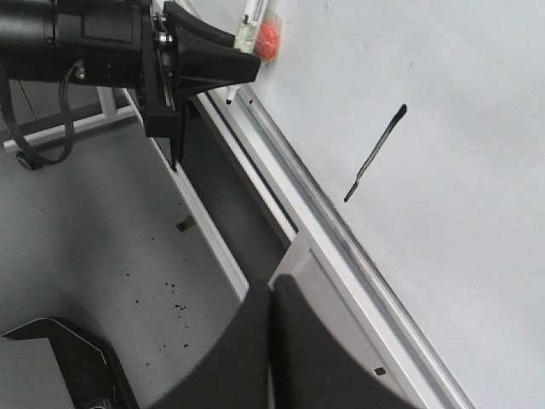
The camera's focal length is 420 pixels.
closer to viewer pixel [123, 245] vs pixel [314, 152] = pixel [314, 152]
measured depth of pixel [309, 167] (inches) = 13.7
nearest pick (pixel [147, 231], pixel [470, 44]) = pixel [470, 44]
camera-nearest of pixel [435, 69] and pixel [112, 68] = pixel [435, 69]
